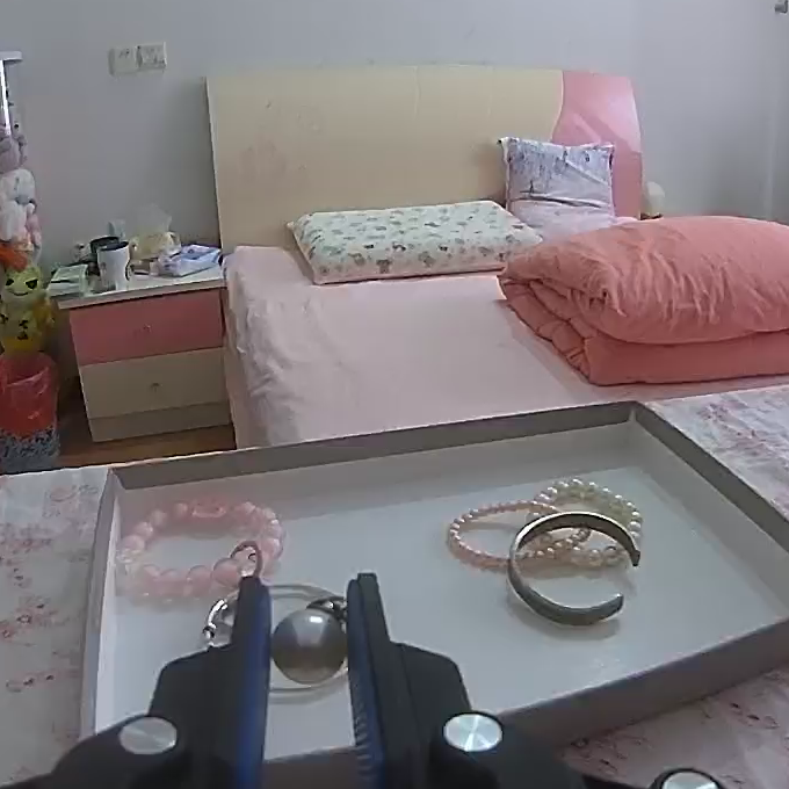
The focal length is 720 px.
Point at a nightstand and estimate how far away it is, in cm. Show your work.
Pixel: (146, 346)
Edge pixels: (139, 277), (159, 432)
Apparent size = sqrt((159 - 139)^2 + (432 - 277)^2) = 156 px
Actual size: about 46.1 cm
Depth = focal length * actual size / apparent size = 720 * 46.1 / 156 = 212.8 cm
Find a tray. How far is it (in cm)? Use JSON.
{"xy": [732, 592], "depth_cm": 30.0}
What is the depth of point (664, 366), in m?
1.199
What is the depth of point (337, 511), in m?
0.389
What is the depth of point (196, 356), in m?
2.008
